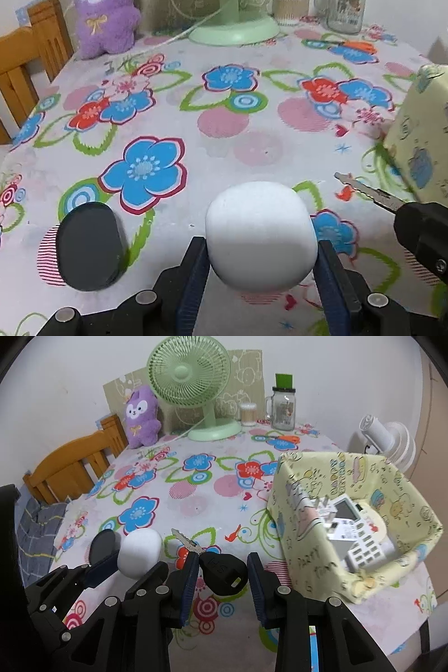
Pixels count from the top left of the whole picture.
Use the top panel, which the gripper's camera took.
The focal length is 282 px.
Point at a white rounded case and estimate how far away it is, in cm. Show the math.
Location: (261, 234)
Endpoints: (207, 248), (313, 228)
Size in pixels = √((313 − 207)² + (248 − 228)²) = 108 px
Real size ≈ 4.5 cm
Distance from the camera = focal length × real size / size in pixels = 282 × 4.5 / 108 = 11.8 cm
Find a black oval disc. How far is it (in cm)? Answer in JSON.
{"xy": [90, 246], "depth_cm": 16.5}
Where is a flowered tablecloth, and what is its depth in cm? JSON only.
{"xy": [210, 128], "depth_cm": 27.6}
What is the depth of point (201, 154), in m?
0.25
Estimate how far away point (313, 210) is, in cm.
20.9
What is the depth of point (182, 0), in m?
0.50
